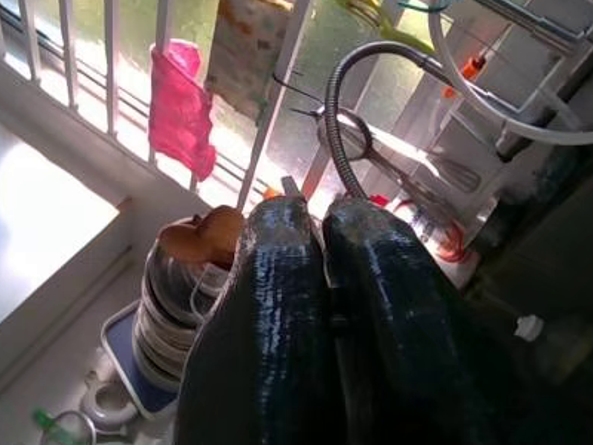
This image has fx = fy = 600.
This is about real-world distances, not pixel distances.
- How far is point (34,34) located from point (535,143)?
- 37.2 in
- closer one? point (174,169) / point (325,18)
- point (325,18)
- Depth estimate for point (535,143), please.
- 24.0 in
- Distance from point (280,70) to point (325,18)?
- 4.1 in
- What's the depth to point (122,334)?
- 48.0 in
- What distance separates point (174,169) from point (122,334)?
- 15.1 in
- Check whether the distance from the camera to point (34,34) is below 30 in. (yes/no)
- no
